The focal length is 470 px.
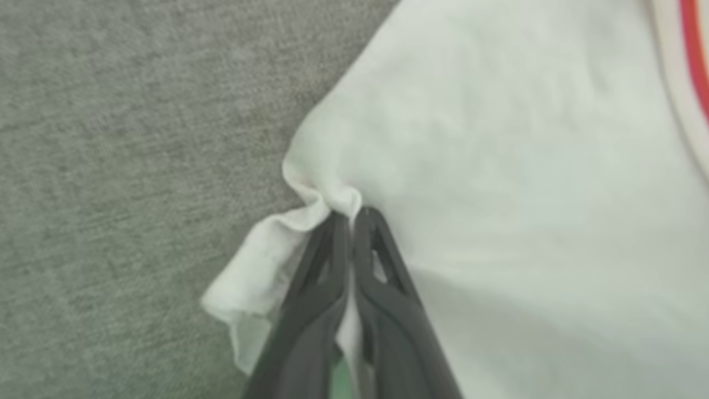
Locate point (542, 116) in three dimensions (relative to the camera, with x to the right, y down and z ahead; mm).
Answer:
(37, -17, 95)

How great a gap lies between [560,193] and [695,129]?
0.106 ft

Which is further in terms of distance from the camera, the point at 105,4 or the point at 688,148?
the point at 688,148

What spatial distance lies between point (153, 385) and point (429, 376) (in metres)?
0.06

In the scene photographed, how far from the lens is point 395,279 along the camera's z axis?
0.283 ft

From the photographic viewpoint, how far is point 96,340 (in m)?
0.09

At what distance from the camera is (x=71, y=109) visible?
0.08 m

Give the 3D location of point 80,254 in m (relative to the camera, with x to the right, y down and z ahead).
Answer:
(-0.050, 0.010, 0.084)

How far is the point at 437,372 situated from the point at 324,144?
0.146 feet

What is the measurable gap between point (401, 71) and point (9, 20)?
0.232 ft

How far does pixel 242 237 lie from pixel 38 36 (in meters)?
0.05

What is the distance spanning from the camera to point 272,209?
0.09 metres

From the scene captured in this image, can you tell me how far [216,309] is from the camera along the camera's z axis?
8.7cm

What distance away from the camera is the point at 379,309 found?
0.08 m

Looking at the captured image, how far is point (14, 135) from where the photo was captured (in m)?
0.08

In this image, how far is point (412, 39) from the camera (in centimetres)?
8.9

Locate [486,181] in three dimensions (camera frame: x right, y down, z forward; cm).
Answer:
(2.6, -0.4, 9.6)

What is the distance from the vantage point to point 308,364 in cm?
6.7

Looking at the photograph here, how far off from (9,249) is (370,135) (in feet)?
0.23

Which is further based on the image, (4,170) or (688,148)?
(688,148)
